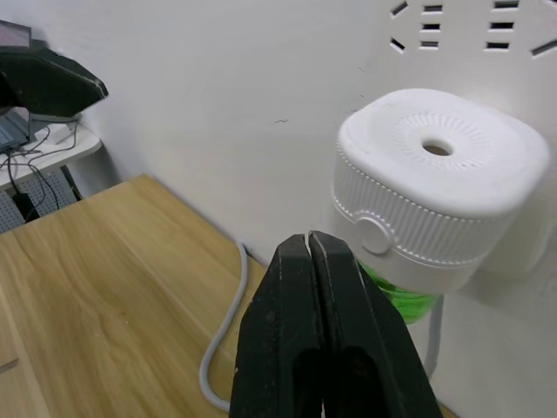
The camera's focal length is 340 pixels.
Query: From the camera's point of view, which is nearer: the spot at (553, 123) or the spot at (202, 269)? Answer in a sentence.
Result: The spot at (553, 123) is closer.
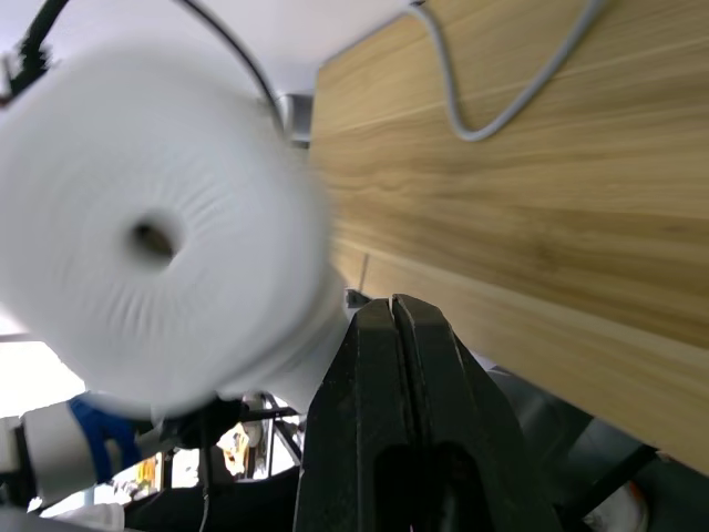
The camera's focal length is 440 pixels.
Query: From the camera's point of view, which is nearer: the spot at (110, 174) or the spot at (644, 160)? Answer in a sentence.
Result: The spot at (110, 174) is closer.
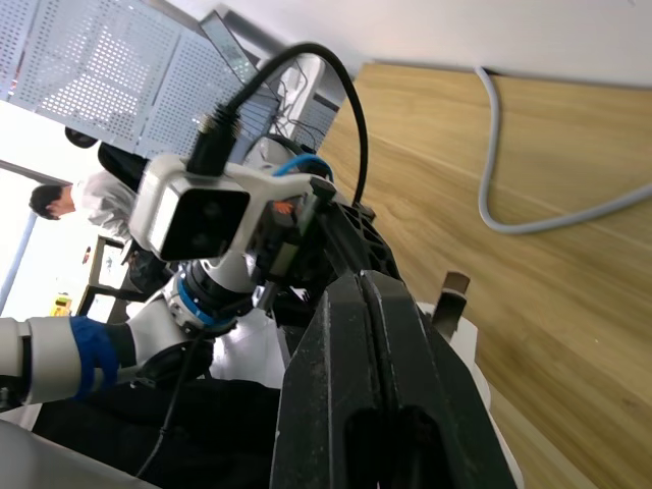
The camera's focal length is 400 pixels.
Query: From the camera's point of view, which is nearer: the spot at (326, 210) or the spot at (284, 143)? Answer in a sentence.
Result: The spot at (326, 210) is closer.
